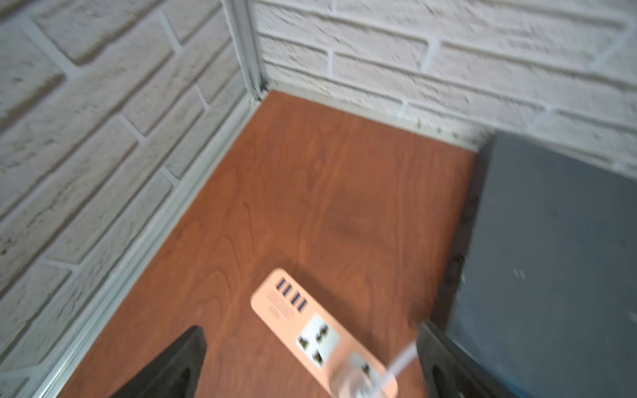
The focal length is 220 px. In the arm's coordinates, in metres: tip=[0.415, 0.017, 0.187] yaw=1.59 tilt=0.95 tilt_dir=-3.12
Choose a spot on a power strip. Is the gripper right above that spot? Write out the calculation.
Power strip: at (313, 335)
Going straight down, the gripper lands at: (313, 330)
Error right in the picture ≈ -0.001 m
Error up in the picture ≈ -0.004 m
Picture right, in the arm's axes = (cos(yaw), sin(yaw)) = (cos(1.59), sin(1.59)) = (-0.019, 1.000)
Picture up, in the arm's axes = (-sin(yaw), cos(yaw)) = (-1.000, -0.019)
Move = error right * picture right + error up * picture up = -0.001 * (-0.019, 1.000) + (-0.004) * (-1.000, -0.019) = (0.004, -0.001) m
Goal = tip + move = (0.415, 0.017) + (0.004, -0.001) = (0.419, 0.016) m
Distance to move = sqrt(0.004^2 + (-0.001)^2) = 0.004 m
Lined up (within 0.02 m)? 0.004 < 0.02, so yes
